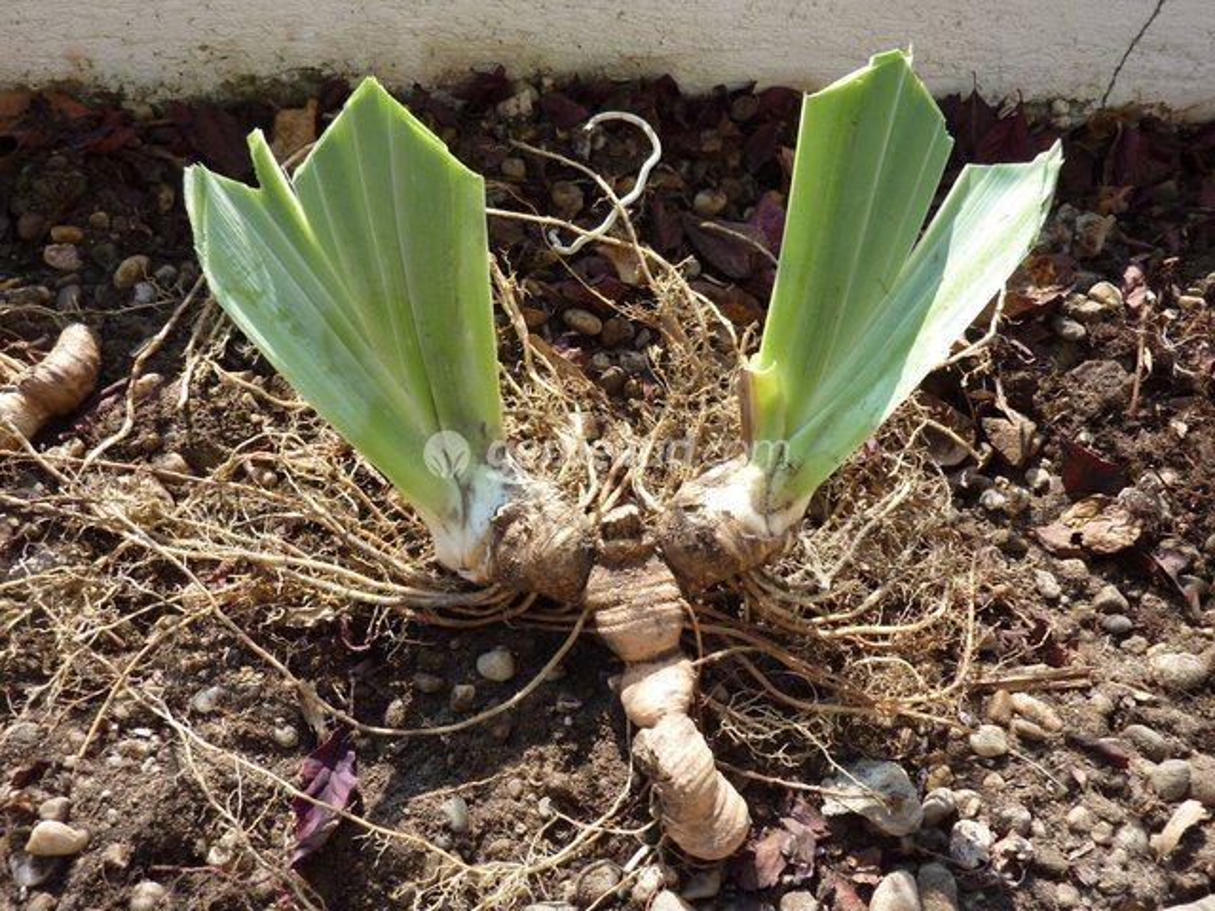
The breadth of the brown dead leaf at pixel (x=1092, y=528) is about 0.021 m.
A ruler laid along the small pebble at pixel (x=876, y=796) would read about 0.033 m.
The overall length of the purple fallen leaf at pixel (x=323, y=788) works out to 0.046 m.
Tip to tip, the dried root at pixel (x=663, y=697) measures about 0.105 m.
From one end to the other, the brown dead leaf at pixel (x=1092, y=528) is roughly 0.037 m.
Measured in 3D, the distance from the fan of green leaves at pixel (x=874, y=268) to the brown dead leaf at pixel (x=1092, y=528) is 0.137 m.
